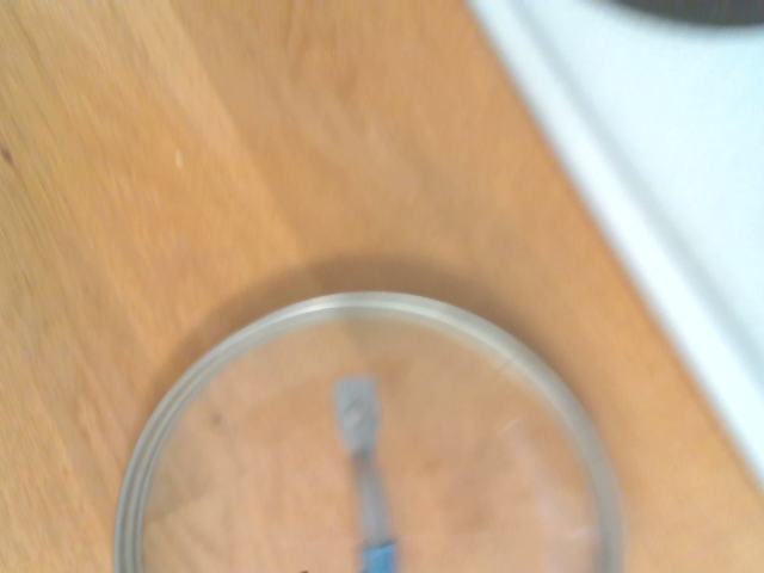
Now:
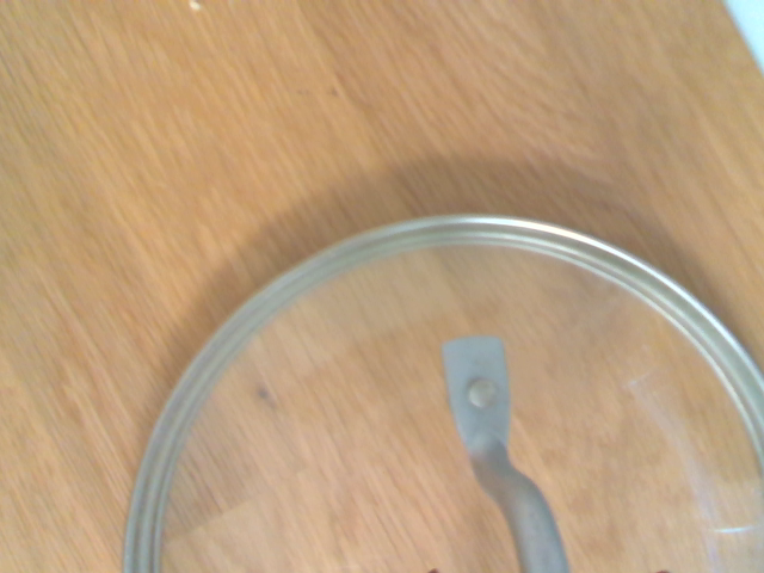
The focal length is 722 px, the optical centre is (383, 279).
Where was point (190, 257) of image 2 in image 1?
[169, 326]
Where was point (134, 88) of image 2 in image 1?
[136, 213]
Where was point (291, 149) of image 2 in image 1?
[241, 253]
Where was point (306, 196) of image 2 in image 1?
[250, 285]
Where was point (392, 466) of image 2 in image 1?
[305, 474]
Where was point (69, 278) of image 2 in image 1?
[86, 341]
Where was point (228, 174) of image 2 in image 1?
[197, 270]
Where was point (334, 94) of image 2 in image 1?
[271, 216]
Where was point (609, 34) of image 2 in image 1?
[460, 176]
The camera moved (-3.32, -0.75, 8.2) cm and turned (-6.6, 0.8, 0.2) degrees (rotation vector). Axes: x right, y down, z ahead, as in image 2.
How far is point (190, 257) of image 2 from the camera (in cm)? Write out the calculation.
In image 1: (169, 326)
Lens distortion: small
Without the rotation = (169, 326) rotated by (6.6, -0.8, -0.2) degrees = (158, 244)
Shift in x = 158 - 190 = -32 px
Pixels from centre = 158 - 383 = -225 px
Depth = (focal length * move right - pixels from centre * move ahead) / shift = (722 * (-3.32) - (-225) * 8.2) / (-32) = (-2397.04 - (-1845)) / (-32) = -552.04 / (-32) = 17.3 cm
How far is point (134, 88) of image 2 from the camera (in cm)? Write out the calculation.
In image 1: (136, 213)
Lens distortion: small
Without the rotation = (136, 213) rotated by (6.6, -0.8, -0.2) degrees = (120, 128)
Shift in y = 128 - 88 = 40 px
Pixels from centre = 128 - 279 = -151 px
Depth = (focal length * move down - pixels from centre * move ahead) / shift = (722 * (-0.75) - (-151) * 8.2) / 40 = (-541.5 - (-1238.2)) / 40 = 696.7 / 40 = 17.4 cm
